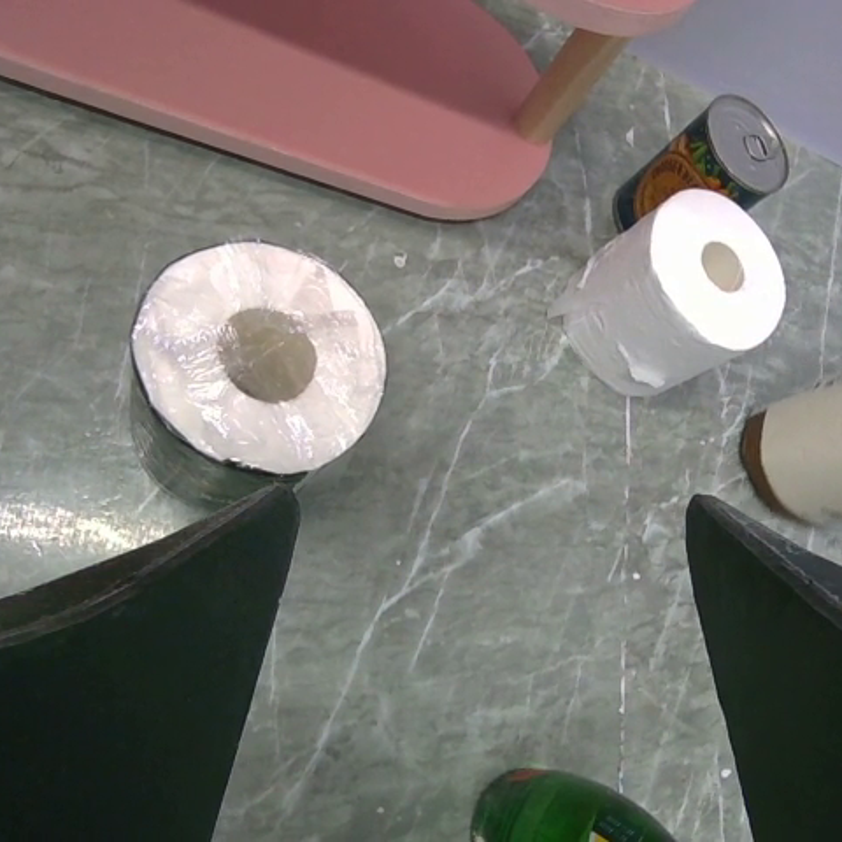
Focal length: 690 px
Operator: When the gripper slides sideways to push the plain white roll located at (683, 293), which side of the gripper trails, right or left, from the camera's view?
Robot: left
Operator: Which way does the green bottle located at (535, 806) slide in the picture if it's pulled toward the plain white roll, right or left?
Robot: right
Operator: Scanning the photo from top to bottom, do you reach the green bottle located at (535, 806) after the plain white roll?
Robot: yes
